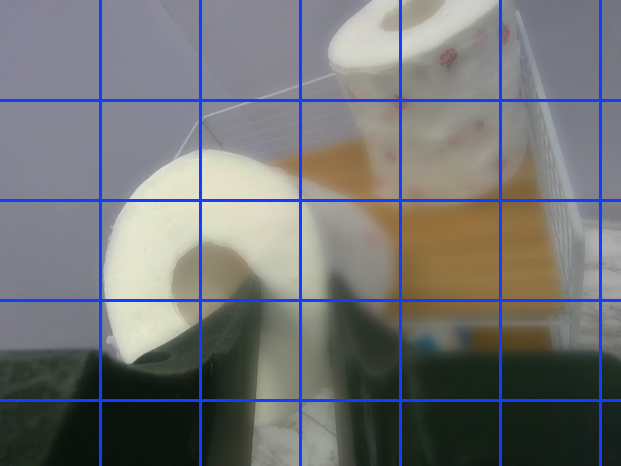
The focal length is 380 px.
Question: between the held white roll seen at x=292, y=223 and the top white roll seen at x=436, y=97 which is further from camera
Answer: As for the held white roll seen at x=292, y=223 and the top white roll seen at x=436, y=97, the farther away is the top white roll.

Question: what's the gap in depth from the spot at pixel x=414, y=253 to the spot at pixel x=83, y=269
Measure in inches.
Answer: Behind the spot at pixel x=414, y=253, at a greater camera distance, sits the spot at pixel x=83, y=269, by 12.5 inches.

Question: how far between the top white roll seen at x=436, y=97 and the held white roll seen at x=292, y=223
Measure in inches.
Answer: The Euclidean distance from the top white roll seen at x=436, y=97 to the held white roll seen at x=292, y=223 measures 4.9 inches.

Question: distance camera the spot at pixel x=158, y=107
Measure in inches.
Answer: The spot at pixel x=158, y=107 sits 25.6 inches from the camera.

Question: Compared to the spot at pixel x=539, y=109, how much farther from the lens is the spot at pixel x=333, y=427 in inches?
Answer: Along the viewing axis, the spot at pixel x=333, y=427 lies beyond the spot at pixel x=539, y=109 by 16.7 inches.

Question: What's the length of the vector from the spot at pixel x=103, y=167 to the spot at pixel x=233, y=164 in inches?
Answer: The distance separating the spot at pixel x=103, y=167 and the spot at pixel x=233, y=164 is roughly 21.2 inches.

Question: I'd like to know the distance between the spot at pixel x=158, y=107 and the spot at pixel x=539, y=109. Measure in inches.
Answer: Straight-line distance, the spot at pixel x=158, y=107 to the spot at pixel x=539, y=109: 24.1 inches.

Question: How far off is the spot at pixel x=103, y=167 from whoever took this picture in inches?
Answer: The spot at pixel x=103, y=167 lies at roughly 23.0 inches from the camera.

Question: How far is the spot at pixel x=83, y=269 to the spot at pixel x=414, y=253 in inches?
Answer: The spot at pixel x=83, y=269 and the spot at pixel x=414, y=253 are 20.6 inches apart.

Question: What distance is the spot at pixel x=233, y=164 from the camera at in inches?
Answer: The distance between the lens and the spot at pixel x=233, y=164 is 5.5 inches.

